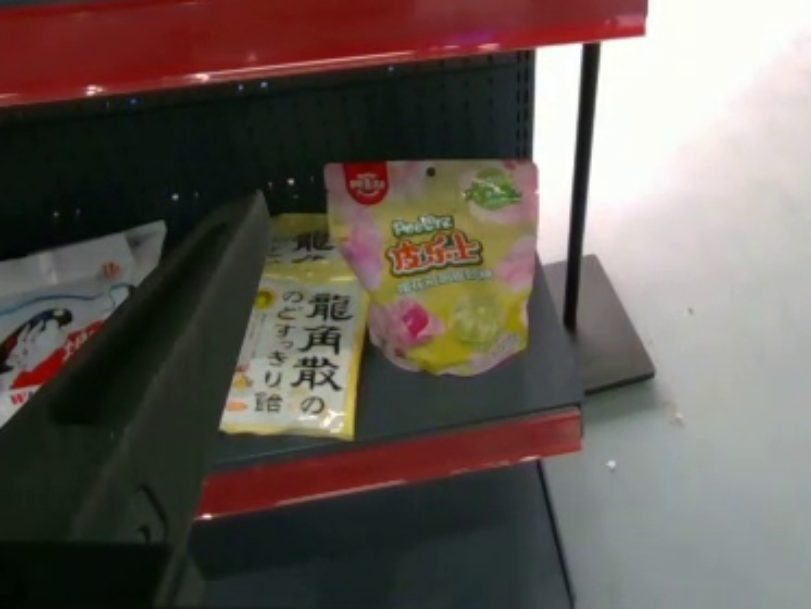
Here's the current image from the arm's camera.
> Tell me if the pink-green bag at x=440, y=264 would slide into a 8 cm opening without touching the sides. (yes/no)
No
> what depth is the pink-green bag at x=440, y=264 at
It's roughly 597 mm from the lens.
